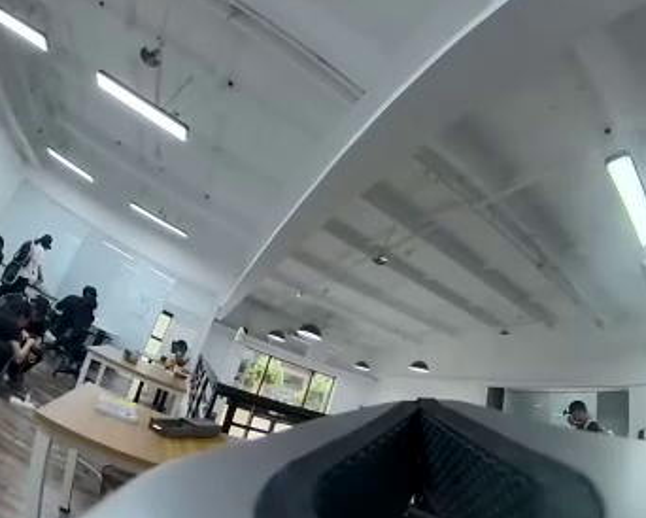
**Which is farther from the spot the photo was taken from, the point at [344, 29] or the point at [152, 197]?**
The point at [152, 197].

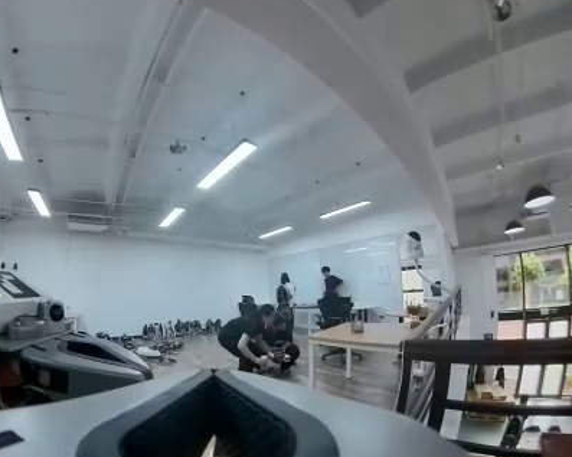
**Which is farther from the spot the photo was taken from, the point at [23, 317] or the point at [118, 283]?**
The point at [118, 283].

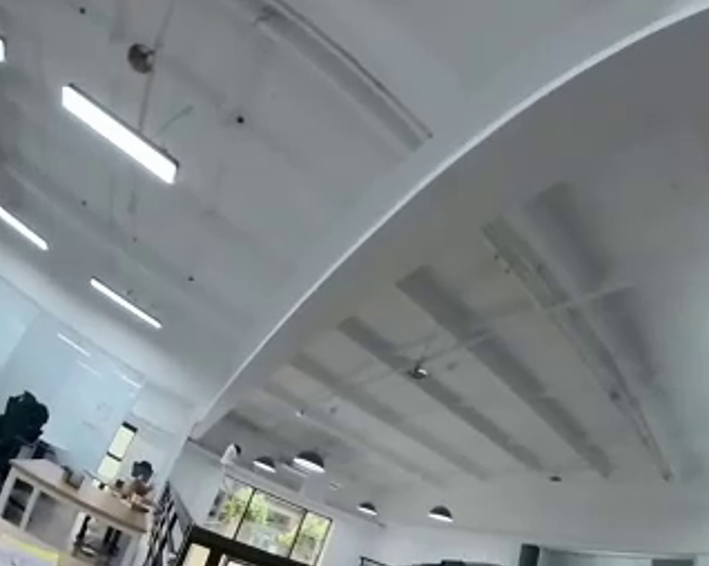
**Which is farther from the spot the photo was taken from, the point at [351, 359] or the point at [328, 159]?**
The point at [351, 359].

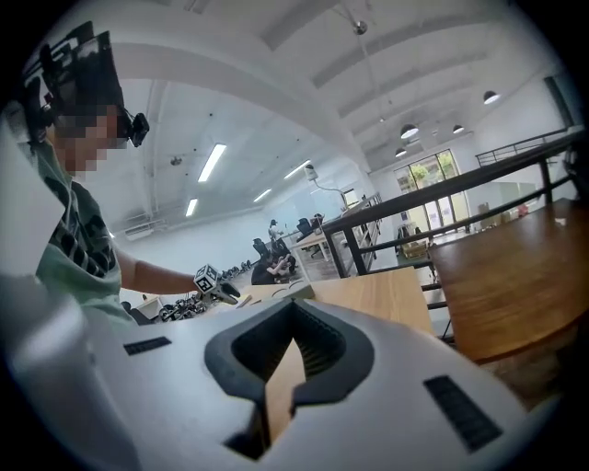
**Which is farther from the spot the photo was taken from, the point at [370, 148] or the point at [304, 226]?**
The point at [370, 148].

